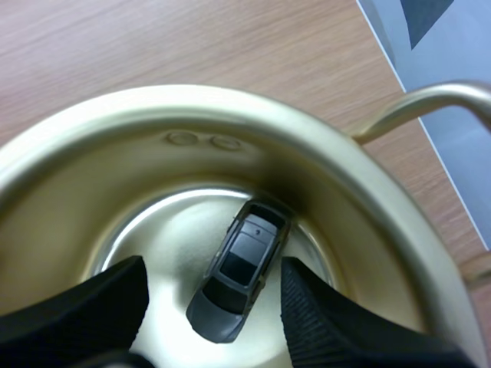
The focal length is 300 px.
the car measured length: 5.9 centimeters.
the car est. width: 2.3 centimeters.
